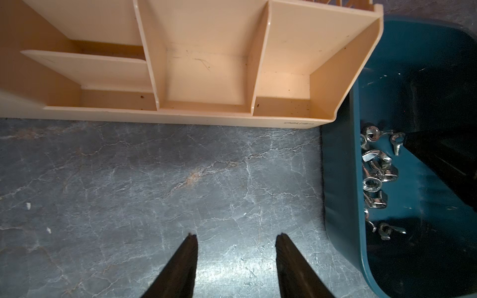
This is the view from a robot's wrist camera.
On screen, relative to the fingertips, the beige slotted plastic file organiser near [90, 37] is higher.
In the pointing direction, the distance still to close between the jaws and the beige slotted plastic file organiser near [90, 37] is 10.6 cm.
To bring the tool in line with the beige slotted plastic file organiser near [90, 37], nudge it left.
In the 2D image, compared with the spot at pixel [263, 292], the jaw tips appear higher.
